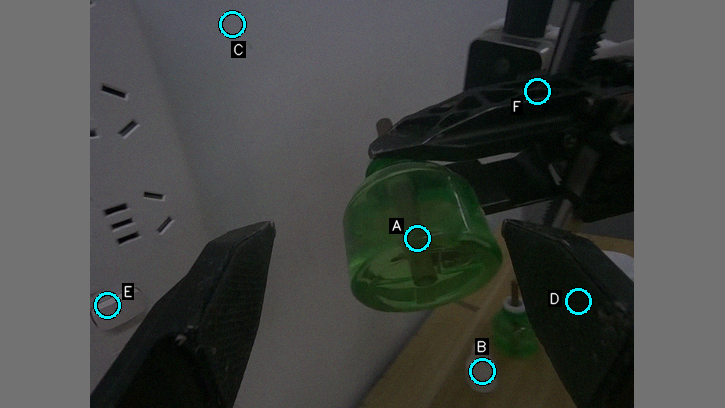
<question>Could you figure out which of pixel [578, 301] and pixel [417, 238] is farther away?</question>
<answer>Pixel [417, 238], by depth.</answer>
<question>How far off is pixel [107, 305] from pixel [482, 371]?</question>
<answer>Around 28.5 centimeters, point to point.</answer>
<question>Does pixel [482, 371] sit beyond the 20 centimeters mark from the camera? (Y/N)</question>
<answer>Y</answer>
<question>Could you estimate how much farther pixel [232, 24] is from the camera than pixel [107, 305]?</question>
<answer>It's 5.3 centimeters deeper.</answer>
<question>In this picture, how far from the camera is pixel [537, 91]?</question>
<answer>11.1 centimeters.</answer>
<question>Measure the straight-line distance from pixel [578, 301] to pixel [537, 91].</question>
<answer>Around 7.4 centimeters.</answer>
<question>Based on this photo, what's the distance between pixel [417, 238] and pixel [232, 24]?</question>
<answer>Approximately 16.0 centimeters.</answer>
